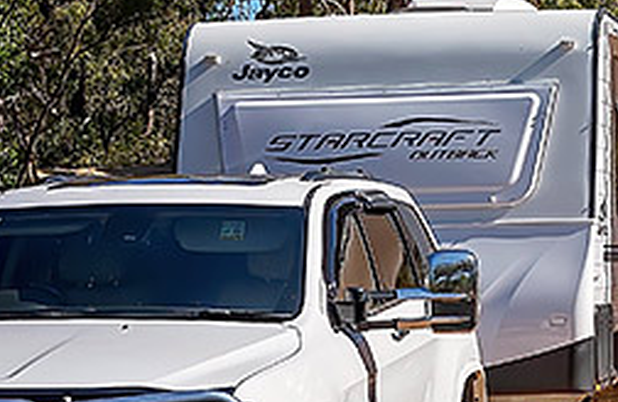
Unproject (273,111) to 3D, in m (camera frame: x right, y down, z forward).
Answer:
(-0.20, -0.52, 12.30)

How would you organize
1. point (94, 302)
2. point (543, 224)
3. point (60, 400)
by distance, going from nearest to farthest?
1. point (60, 400)
2. point (94, 302)
3. point (543, 224)

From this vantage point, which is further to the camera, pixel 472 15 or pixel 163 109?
pixel 163 109

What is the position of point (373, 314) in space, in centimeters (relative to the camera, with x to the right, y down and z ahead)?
(25, 45, 826)

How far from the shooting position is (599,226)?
11.7m

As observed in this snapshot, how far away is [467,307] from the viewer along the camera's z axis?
9362 millimetres

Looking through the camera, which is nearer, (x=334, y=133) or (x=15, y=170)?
(x=334, y=133)

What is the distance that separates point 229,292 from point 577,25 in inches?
188

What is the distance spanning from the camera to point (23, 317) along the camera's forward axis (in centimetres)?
792

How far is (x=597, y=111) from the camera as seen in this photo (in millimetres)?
11920

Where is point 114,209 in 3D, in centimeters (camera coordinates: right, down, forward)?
(-78, 4, 854)

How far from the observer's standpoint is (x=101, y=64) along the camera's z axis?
4766cm

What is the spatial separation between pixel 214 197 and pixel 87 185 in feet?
2.19

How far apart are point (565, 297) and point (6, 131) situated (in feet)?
124

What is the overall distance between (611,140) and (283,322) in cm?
508

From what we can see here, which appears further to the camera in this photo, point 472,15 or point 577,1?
point 577,1

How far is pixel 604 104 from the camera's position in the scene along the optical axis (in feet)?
39.7

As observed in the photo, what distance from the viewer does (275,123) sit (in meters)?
12.2

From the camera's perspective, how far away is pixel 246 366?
23.4 ft

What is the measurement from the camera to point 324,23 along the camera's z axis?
1264cm

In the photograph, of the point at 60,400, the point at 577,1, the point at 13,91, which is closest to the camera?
the point at 60,400

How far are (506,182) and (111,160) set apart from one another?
128ft

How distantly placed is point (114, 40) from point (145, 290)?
3957 cm
